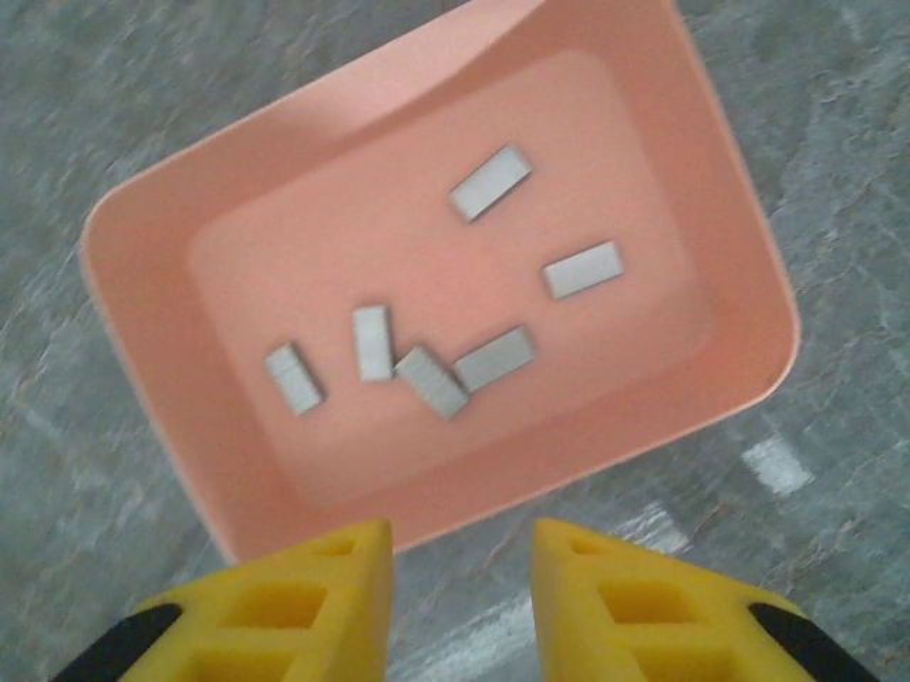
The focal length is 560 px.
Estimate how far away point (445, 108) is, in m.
0.190
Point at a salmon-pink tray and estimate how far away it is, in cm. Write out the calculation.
Pixel: (157, 370)
Opposite edges: (147, 407), (737, 149)
Size in pixels = √((737 - 147)² + (407 - 149)²) = 644 px
Actual size ≈ 18.2 cm
Distance from the camera = focal length · actual size / size in pixels = 560 · 18.2 / 644 = 15.8 cm
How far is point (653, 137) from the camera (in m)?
0.181
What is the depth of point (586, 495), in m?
0.204
